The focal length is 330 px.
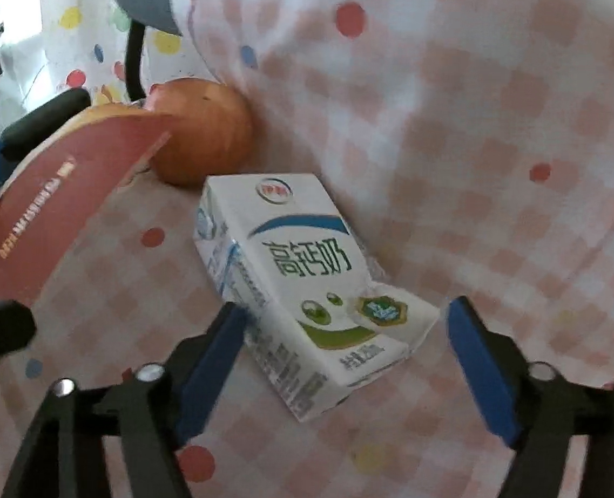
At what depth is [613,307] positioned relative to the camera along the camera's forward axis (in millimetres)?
116

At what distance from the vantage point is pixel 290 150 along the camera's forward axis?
0.672 feet

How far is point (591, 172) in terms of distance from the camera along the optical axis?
0.09 metres

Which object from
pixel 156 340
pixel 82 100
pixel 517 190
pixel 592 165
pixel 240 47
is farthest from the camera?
pixel 82 100

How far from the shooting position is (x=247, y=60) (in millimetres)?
179

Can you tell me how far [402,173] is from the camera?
0.14 metres

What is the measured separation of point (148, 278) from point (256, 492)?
0.12 metres

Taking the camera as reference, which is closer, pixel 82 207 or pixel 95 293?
pixel 82 207

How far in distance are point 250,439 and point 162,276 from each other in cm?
9.5

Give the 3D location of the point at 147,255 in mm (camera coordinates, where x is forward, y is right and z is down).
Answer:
(175, -91, 5)

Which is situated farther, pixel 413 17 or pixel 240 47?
pixel 240 47

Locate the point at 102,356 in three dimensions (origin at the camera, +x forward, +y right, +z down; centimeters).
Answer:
(13.5, -10.1, 5.4)

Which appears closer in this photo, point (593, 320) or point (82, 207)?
point (82, 207)

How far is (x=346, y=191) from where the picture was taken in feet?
0.60

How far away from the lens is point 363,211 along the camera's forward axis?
0.18m

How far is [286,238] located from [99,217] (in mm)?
142

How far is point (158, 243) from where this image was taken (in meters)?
0.18

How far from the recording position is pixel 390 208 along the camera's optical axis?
0.16 meters

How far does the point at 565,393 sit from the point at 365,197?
0.13m

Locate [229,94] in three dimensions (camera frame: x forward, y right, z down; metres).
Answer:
(0.190, -0.051, -0.096)

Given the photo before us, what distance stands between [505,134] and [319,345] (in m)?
0.10

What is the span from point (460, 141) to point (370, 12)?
6.2 cm

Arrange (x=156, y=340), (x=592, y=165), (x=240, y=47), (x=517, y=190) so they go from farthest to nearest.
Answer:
(x=240, y=47) → (x=156, y=340) → (x=517, y=190) → (x=592, y=165)
